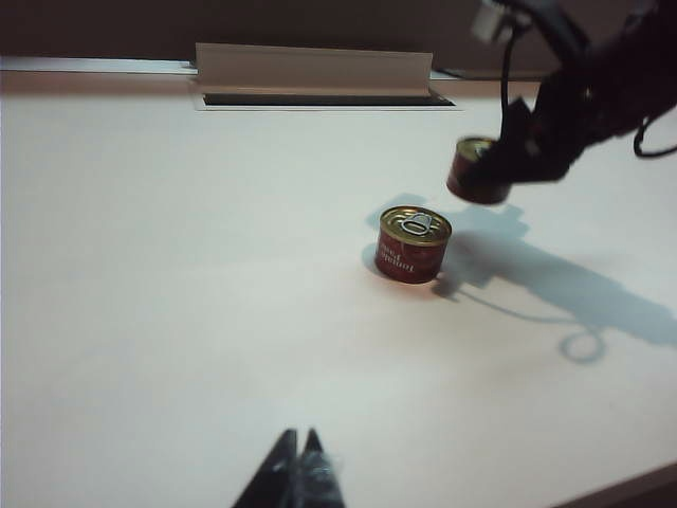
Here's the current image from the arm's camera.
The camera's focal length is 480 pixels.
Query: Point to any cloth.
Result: I don't see any cloth in this image.
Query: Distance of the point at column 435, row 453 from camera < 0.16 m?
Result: nope
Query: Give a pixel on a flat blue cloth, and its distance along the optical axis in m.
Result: I don't see the flat blue cloth anywhere in the frame.
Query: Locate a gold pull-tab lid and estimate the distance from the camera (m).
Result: column 415, row 243, 0.34 m
